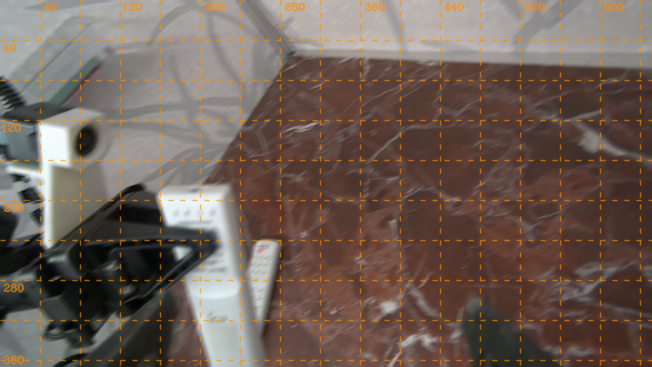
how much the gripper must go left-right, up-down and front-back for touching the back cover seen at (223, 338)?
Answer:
0.072 m left / 0.151 m down / 0.083 m forward
